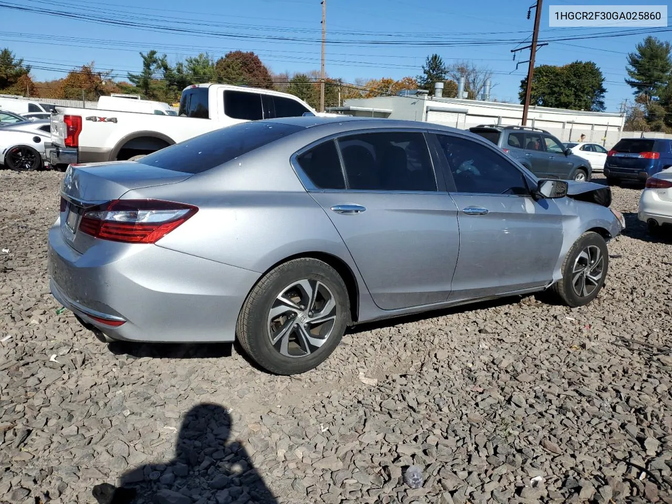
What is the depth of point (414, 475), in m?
2.621
